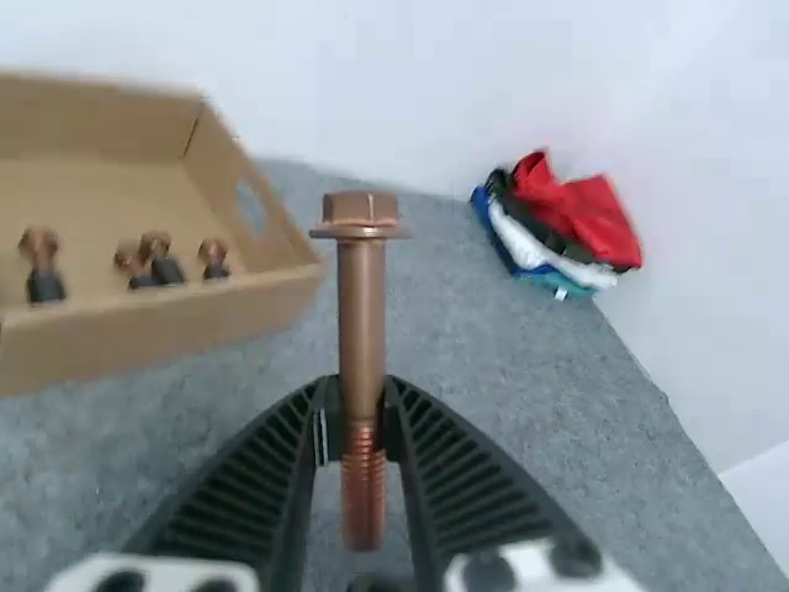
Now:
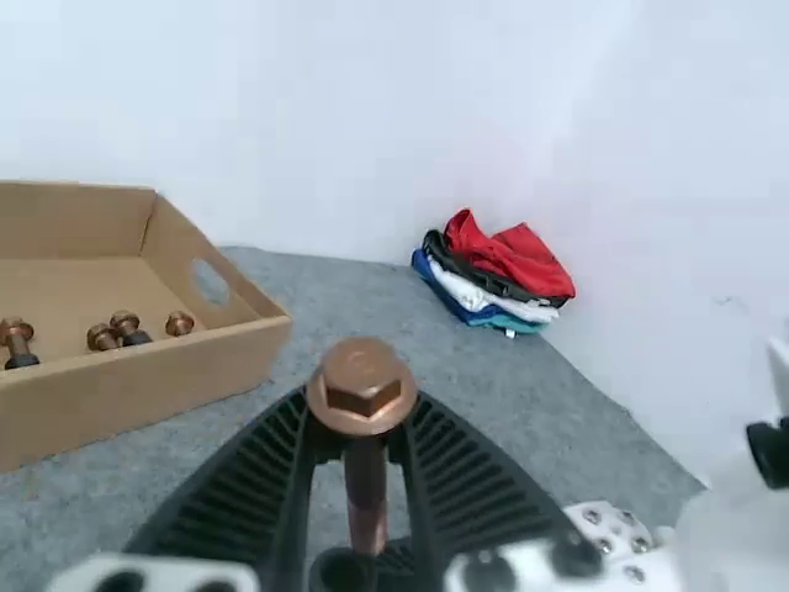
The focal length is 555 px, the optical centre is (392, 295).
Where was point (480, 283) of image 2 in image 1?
[540, 236]
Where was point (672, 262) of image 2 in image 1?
[758, 252]
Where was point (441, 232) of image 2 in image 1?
[509, 172]
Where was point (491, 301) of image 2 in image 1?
[547, 260]
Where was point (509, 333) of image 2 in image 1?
[560, 294]
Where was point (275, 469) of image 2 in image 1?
on the gripper
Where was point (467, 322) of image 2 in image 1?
[517, 276]
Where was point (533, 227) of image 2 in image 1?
[612, 179]
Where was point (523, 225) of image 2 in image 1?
[601, 176]
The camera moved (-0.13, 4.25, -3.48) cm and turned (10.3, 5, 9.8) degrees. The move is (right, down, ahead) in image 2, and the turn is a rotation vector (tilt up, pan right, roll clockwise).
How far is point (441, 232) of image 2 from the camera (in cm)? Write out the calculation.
In image 1: (509, 172)
Lens distortion: small
Corrected for the turn = (509, 172) rotated by (-10.3, -5, -9.8) degrees = (444, 261)
Disparity in y = 261 - 232 = 29 px
Pixels from centre = 261 - 295 = -34 px
Depth = (focal length × move down - pixels from centre × move ahead) / disparity = (555 × 4.25 - (-34) × (-3.48)) / 29 = (2358.75 - 118.32) / 29 = 2240.43 / 29 = 77.3 cm
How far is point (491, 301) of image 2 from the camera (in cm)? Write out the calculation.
In image 1: (547, 260)
Lens distortion: small
Corrected for the turn = (547, 260) rotated by (-10.3, -5, -9.8) degrees = (497, 338)
Disparity in y = 338 - 301 = 37 px
Pixels from centre = 338 - 295 = 43 px
Depth = (focal length × move down - pixels from centre × move ahead) / disparity = (555 × 4.25 - 43 × (-3.48)) / 37 = (2358.75 - (-149.64)) / 37 = 2508.39 / 37 = 67.8 cm
